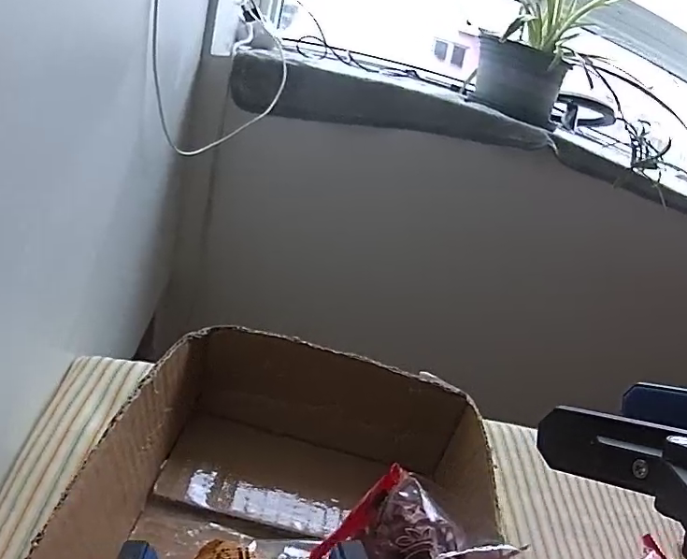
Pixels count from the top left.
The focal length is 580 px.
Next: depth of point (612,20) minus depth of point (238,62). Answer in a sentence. From the camera, point (612,20) is more distant than point (238,62) by 2.2 feet.
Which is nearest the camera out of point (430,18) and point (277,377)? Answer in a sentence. Between point (430,18) and point (277,377), the lens is nearest to point (277,377).
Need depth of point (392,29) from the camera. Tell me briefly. The scene depth at point (392,29) is 4.6 feet.
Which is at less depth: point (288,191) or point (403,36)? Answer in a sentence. In the comparison between point (288,191) and point (403,36), the closer to the camera is point (288,191).
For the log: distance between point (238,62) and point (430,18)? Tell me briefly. Point (238,62) and point (430,18) are 2.9 feet apart.
